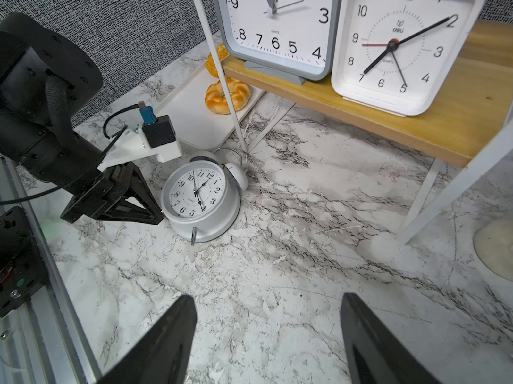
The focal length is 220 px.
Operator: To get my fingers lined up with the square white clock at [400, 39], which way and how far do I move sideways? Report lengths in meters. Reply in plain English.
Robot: The side offset from the fingertips to the square white clock at [400, 39] works out to 0.099 m right.
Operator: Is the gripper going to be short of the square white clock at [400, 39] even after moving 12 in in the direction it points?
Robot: Nope
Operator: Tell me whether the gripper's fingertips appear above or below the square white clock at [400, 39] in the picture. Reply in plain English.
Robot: The gripper's fingertips appear below the square white clock at [400, 39] in the picture.
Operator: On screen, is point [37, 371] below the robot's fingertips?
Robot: Yep.
